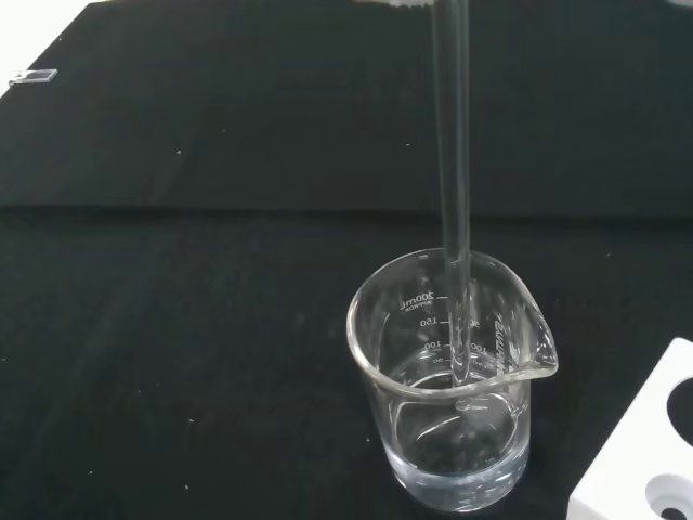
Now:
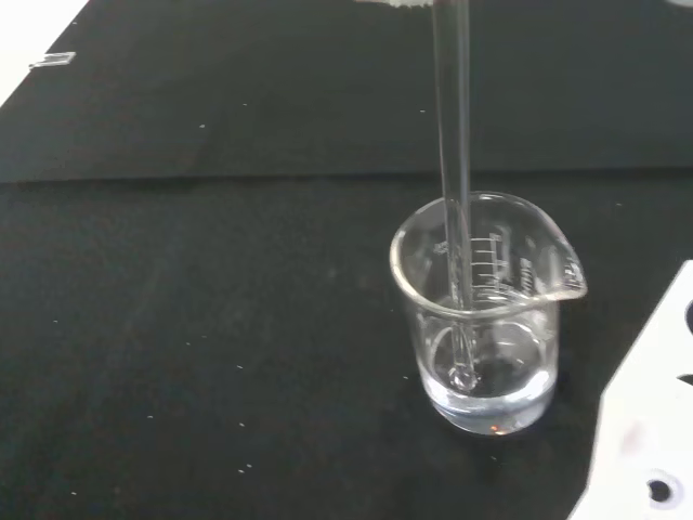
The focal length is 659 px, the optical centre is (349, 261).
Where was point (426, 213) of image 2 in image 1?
[389, 271]
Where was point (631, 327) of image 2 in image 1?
[613, 396]
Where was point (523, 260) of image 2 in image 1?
[496, 322]
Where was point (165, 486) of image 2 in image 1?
out of view
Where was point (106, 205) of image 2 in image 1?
[69, 234]
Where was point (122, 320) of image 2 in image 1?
[72, 362]
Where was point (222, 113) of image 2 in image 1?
[199, 141]
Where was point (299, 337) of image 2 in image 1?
[257, 390]
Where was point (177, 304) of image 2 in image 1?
[131, 347]
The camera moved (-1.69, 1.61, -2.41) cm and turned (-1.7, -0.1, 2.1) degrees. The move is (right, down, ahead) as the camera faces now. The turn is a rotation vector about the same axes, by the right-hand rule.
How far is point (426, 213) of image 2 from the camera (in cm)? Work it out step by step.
Match in image 1: (389, 271)
Lens distortion: small
With the camera's turn undone = (389, 271) rotated by (1.7, 0.1, -2.1) degrees = (390, 250)
Shift in y = 250 - 213 = 37 px
Pixels from centre = 250 - 261 = -11 px
Depth = (focal length * move down - pixels from centre * move ahead) / shift = (659 * 1.61 - (-11) * (-2.41)) / 37 = (1060.99 - 26.51) / 37 = 1034.48 / 37 = 28.0 cm
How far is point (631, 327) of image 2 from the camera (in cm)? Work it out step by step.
Match in image 1: (613, 396)
Lens distortion: small
With the camera's turn undone = (613, 396) rotated by (1.7, 0.1, -2.1) degrees = (617, 366)
Shift in y = 366 - 327 = 39 px
Pixels from centre = 366 - 261 = 105 px
Depth = (focal length * move down - pixels from centre * move ahead) / shift = (659 * 1.61 - 105 * (-2.41)) / 39 = (1060.99 - (-253.05)) / 39 = 1314.04 / 39 = 33.7 cm
